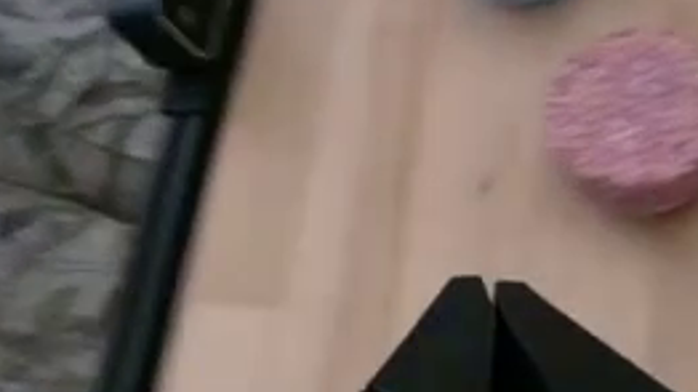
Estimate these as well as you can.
distance camera the surface at [651, 60]
Report lengths in m. Round it. Number only.
0.29
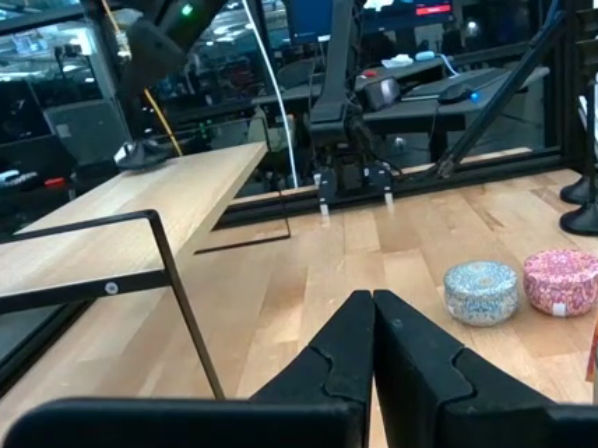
distance camera the surface at [415, 384]
Report lengths in m. Round it. Number only.
0.07
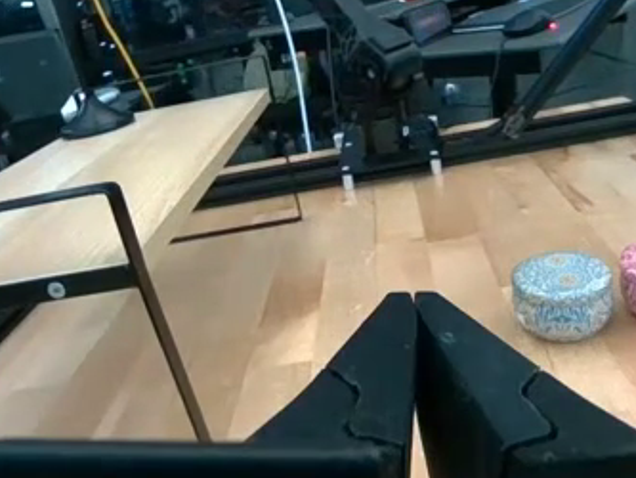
distance camera the surface at [209, 2]
Report lengths in m. Round it. Number only.
2.77
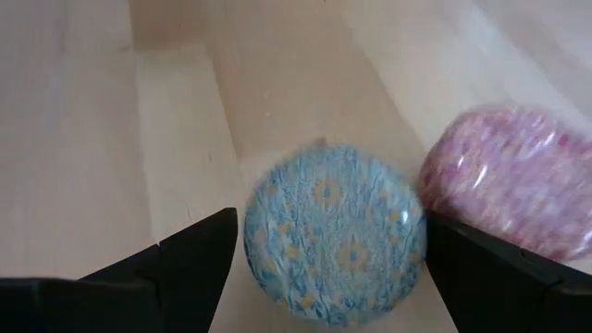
distance camera the surface at [266, 215]
Report lengths in m. Round it. Number only.
0.09
